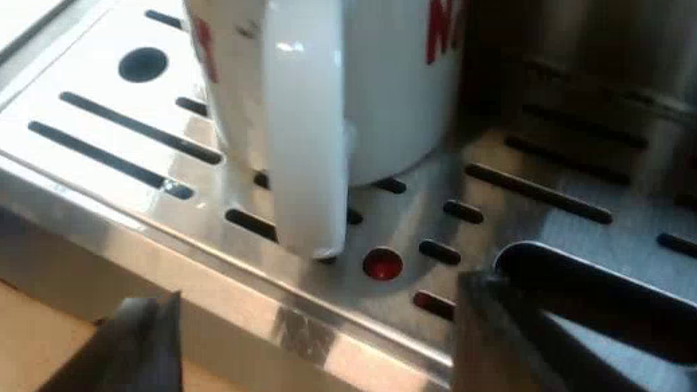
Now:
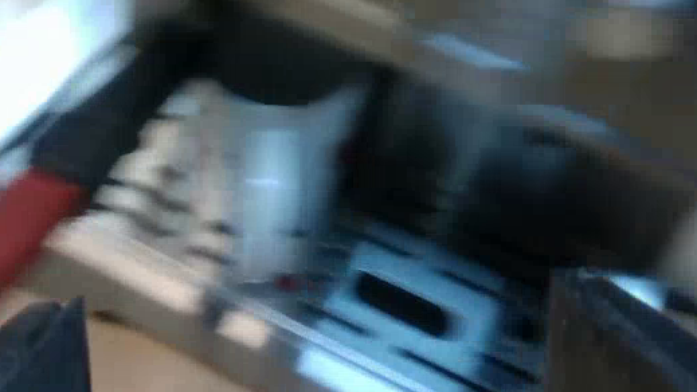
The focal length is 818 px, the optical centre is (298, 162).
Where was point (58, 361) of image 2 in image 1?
on the gripper
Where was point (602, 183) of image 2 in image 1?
out of view
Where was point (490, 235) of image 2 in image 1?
out of view
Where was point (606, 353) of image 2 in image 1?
on the gripper
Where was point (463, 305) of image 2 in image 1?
out of view
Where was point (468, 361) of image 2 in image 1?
out of view
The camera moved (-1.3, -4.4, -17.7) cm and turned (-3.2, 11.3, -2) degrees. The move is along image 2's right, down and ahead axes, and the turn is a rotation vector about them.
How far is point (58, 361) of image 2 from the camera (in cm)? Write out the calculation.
Match in image 1: it moves with the camera, so can't triangulate
Depth ≈ 9.5 cm
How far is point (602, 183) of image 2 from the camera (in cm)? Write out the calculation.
Match in image 1: out of view, so can't triangulate
Depth ≈ 38.9 cm
